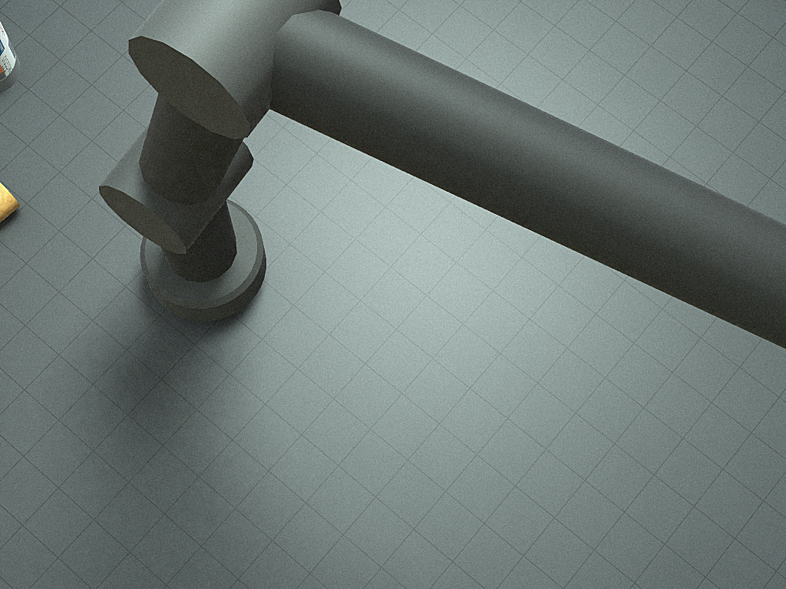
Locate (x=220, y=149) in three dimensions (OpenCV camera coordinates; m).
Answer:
(-0.092, -0.077, 0.728)

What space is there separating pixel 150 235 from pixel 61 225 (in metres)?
0.18

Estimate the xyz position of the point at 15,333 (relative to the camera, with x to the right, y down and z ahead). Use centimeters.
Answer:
(-27.4, 2.9, 99.3)

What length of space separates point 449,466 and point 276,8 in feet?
1.46

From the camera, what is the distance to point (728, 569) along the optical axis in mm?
935

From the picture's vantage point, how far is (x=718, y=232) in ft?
2.00

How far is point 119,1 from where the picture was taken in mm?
1092

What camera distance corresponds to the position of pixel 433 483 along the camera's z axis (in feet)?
3.13

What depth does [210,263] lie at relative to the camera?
944mm

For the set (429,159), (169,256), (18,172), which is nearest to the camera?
(429,159)

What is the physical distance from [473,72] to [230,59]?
0.51 meters

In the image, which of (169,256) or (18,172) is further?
(18,172)

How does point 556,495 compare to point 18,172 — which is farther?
point 18,172

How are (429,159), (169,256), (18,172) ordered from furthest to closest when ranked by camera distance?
(18,172) > (169,256) > (429,159)

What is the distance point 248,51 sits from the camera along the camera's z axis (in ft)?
1.95

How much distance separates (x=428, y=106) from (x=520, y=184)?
0.175 feet

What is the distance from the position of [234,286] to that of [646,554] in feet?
1.12

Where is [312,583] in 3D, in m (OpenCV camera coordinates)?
(-0.055, 0.196, 0.930)

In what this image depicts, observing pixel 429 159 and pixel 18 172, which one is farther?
pixel 18 172

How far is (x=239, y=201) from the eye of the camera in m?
1.03

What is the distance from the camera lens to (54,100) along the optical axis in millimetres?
1060

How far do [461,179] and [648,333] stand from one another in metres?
0.42

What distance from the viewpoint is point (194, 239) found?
86.1 cm
